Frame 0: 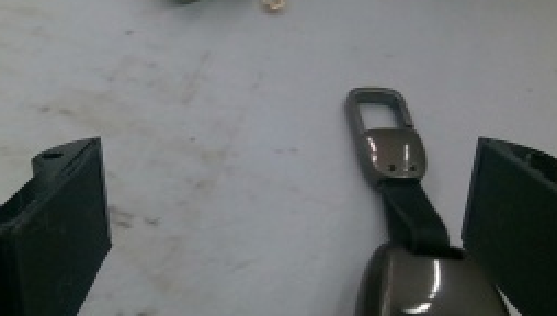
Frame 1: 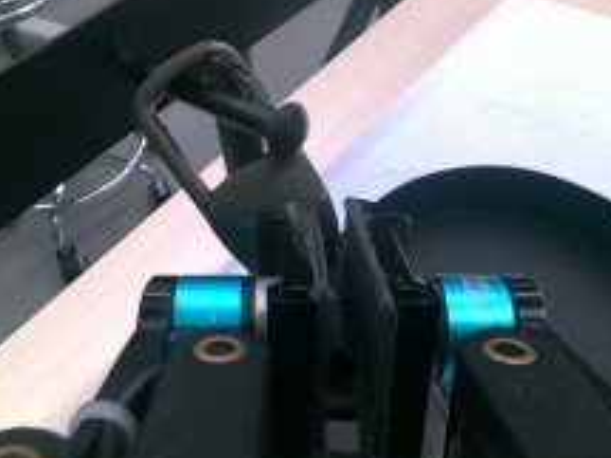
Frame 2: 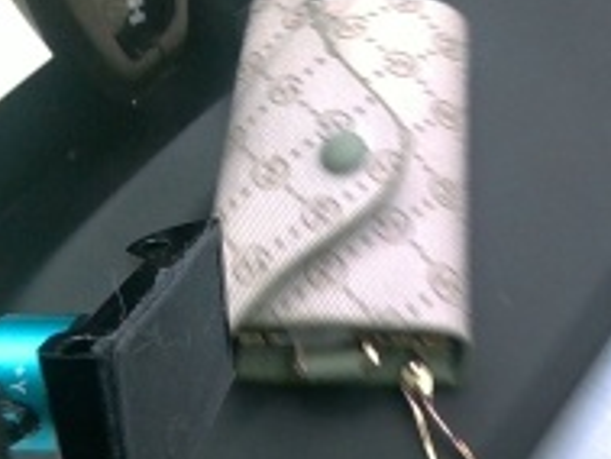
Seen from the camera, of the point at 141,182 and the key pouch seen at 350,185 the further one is the point at 141,182.
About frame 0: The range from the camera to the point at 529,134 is 18 centimetres.
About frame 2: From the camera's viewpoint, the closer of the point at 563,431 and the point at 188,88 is the point at 563,431.
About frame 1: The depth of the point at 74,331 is 31 centimetres.
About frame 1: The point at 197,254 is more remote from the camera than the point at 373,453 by 25 centimetres.
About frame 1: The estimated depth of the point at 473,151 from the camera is 36 centimetres.
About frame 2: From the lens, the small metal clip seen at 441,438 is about 16 centimetres away.
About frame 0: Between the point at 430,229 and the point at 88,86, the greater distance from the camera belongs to the point at 88,86.
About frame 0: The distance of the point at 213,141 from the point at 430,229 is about 7 centimetres.
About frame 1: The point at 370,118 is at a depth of 39 centimetres.
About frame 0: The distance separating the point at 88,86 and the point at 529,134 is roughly 16 centimetres.
